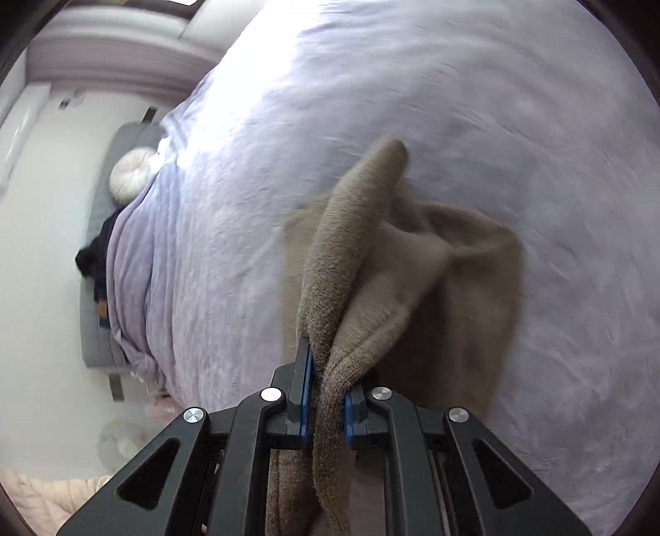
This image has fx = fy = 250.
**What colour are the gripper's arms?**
Black or dark grey

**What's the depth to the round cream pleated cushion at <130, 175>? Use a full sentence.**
From the viewpoint of this photo, the round cream pleated cushion at <130, 175> is 108.3 centimetres away.

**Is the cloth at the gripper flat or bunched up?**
Bunched up and partly lifted

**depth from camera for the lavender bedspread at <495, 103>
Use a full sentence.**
Measured from the camera, the lavender bedspread at <495, 103> is 13.6 centimetres away.

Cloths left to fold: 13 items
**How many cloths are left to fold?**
There are 13 items left to fold.

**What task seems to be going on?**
Picking up or folding a cloth

